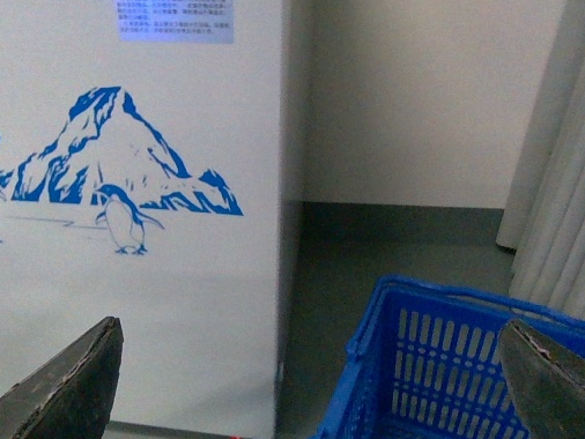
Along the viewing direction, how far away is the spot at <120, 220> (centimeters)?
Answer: 47.2
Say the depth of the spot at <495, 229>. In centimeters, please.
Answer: 110.1
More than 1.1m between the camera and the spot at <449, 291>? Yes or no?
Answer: No.
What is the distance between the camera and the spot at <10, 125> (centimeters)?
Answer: 43.1
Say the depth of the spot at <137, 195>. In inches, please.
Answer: 18.1
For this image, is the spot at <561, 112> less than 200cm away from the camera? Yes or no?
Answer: Yes.
